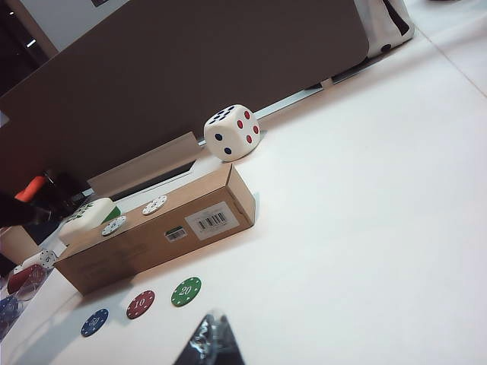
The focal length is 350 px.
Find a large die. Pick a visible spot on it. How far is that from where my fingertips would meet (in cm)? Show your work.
Where the fingertips would meet: pixel (215, 316), depth ≈ 9.6 cm
Large die: pixel (232, 131), depth ≈ 62.8 cm
Forward = object depth − fingertip depth = 62.8 − 9.6 = 53.2 cm
Right of the fingertips ≈ -1.9 cm
Down from the fingertips ≈ -12.9 cm
Total distance = √(forward² + right² + down²) = √(53.2² + (-1.9)² + (-12.9)²) = 54.8 cm
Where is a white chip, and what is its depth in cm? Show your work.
Pixel: (156, 203)
Edges: (143, 214), (165, 196)
Size in pixels = √((165 − 143)² + (214 − 196)²) = 28 px
Physical size ≈ 3.8 cm
Distance from the camera = focal length × physical size ÷ size in pixels = 350 × 3.8 ÷ 28 = 47.5 cm
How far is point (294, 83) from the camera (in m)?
0.744
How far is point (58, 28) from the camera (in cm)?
207.0
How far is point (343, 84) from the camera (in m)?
0.712
